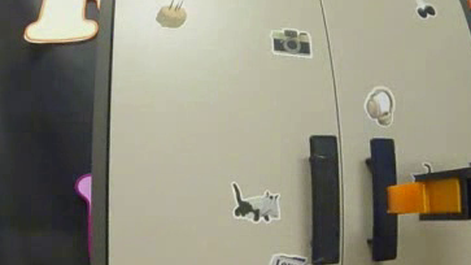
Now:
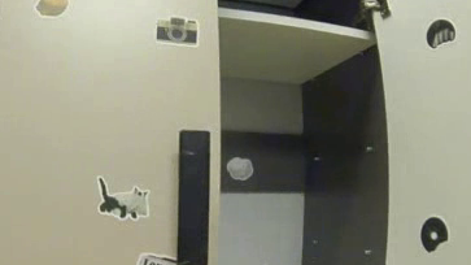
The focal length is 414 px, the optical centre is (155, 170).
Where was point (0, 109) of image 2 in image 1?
[131, 117]
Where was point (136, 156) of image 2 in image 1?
[264, 161]
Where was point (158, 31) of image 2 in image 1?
[275, 43]
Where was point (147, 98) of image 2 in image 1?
[271, 106]
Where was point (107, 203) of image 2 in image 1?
[241, 207]
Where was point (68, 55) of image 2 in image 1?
[193, 64]
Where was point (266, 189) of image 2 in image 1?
hidden
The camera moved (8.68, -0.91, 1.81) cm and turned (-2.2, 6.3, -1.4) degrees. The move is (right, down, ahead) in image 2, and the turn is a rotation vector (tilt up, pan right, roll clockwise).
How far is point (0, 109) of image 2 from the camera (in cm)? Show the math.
Same point in image 1: (131, 117)
Lens distortion: too large to triangulate
Depth by eye: about 39.5 cm
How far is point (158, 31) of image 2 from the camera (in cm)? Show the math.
Same point in image 1: (275, 43)
Lens distortion: too large to triangulate
Depth by eye: about 42.0 cm
